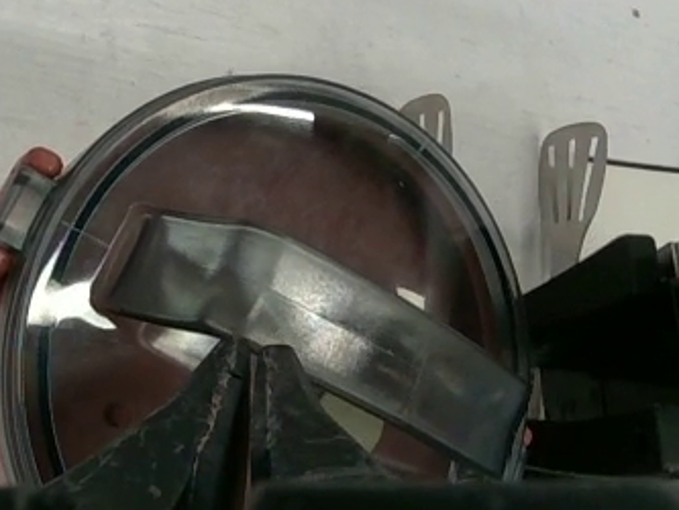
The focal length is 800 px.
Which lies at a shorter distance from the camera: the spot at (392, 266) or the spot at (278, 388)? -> the spot at (278, 388)
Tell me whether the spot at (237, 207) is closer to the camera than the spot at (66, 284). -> no
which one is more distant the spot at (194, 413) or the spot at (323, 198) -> the spot at (323, 198)
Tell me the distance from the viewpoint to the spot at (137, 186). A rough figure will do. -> around 181 millimetres
